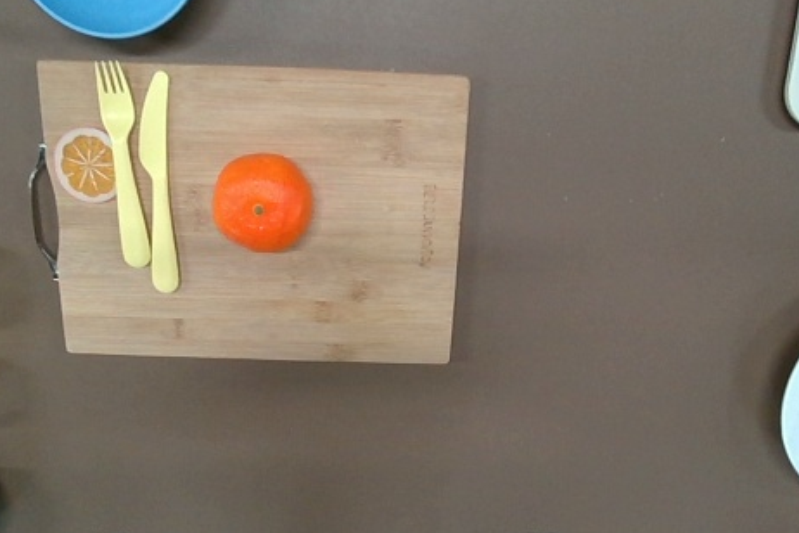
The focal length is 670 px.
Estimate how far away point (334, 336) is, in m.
0.57
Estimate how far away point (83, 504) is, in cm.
62.9
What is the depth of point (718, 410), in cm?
61.5
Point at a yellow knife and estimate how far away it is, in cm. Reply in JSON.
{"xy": [153, 120], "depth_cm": 51.5}
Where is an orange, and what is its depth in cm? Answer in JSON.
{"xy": [260, 192], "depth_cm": 47.9}
